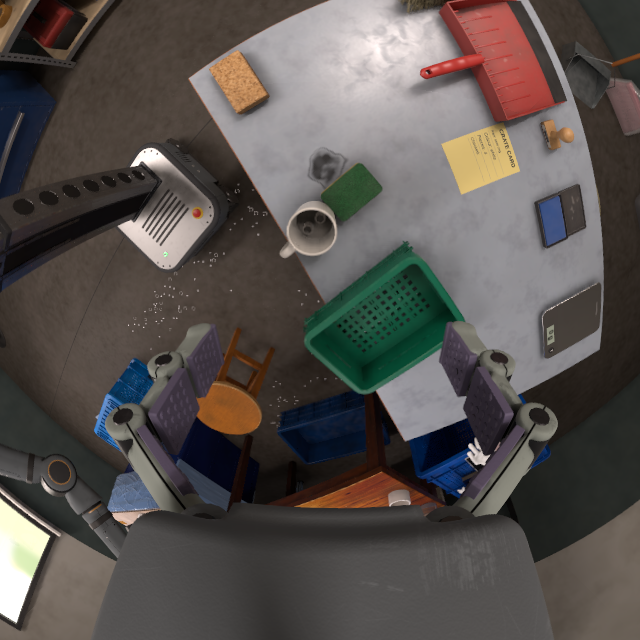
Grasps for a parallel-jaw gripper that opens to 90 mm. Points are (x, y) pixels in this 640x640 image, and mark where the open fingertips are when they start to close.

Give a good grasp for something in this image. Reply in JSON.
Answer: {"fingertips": [[221, 95], [261, 70]]}

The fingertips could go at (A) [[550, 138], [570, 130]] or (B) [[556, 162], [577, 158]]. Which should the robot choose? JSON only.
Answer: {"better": "A", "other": "misses"}

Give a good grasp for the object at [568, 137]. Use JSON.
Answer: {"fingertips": [[558, 118], [566, 150]]}

